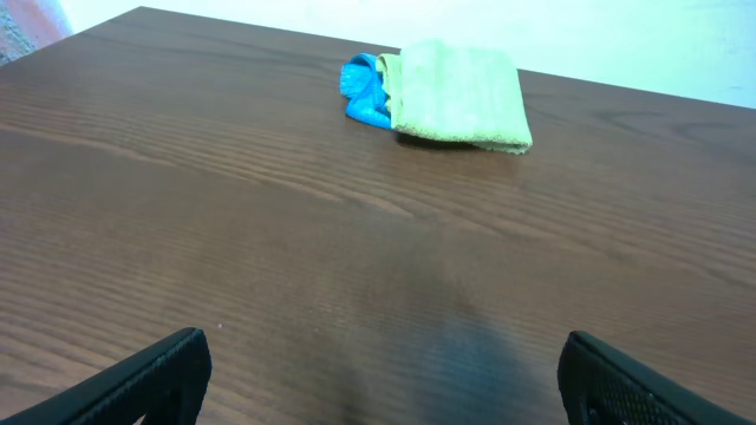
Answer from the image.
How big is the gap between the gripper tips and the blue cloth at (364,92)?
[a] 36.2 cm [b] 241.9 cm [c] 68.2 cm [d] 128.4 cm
a
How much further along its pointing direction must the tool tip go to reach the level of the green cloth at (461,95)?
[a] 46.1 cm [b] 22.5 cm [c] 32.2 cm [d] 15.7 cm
c
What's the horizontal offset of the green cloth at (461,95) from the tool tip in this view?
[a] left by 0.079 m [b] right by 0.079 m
b
